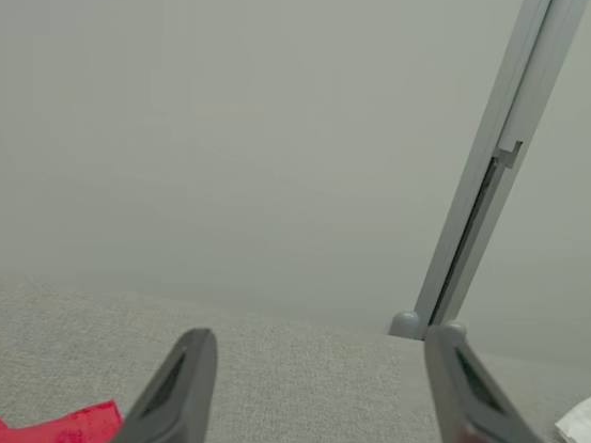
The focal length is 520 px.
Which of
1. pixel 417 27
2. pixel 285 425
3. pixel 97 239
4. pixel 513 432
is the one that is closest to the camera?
pixel 513 432

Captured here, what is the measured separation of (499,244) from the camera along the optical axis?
0.695 m

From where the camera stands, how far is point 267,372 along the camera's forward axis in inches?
12.64

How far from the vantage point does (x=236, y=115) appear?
65.0 centimetres

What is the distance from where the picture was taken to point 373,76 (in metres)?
0.634

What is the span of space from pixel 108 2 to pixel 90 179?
20.1 centimetres

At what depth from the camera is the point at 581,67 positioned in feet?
2.047

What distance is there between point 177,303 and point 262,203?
0.988 ft

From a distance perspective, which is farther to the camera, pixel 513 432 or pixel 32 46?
pixel 32 46

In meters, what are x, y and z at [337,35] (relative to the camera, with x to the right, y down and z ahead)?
(0.049, -0.207, 0.621)

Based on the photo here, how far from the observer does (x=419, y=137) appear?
2.145 ft

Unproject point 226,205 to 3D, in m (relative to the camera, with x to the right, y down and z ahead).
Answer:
(-0.087, -0.019, 0.683)

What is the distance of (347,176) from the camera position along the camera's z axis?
670 millimetres

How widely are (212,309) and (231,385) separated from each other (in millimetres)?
105

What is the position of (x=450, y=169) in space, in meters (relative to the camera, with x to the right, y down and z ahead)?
(0.197, -0.066, 0.666)

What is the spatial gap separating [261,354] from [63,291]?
0.511 feet

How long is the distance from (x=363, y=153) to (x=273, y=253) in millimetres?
176

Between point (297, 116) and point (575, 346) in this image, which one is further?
point (575, 346)

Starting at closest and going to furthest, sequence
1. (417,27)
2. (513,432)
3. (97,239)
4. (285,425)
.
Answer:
(513,432), (285,425), (417,27), (97,239)

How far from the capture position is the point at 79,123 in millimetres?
652

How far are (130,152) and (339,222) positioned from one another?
0.886 feet

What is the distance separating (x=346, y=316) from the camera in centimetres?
73.2
